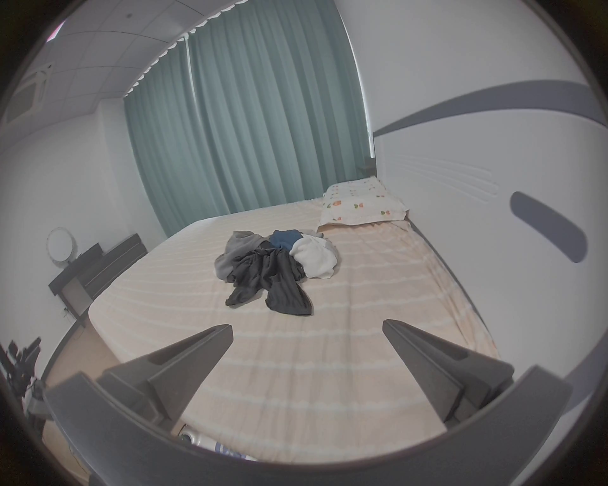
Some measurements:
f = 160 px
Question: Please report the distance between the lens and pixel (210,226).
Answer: 54.5 inches

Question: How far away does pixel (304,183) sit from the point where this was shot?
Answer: 64.4 inches

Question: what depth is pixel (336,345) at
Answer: 12.2 inches

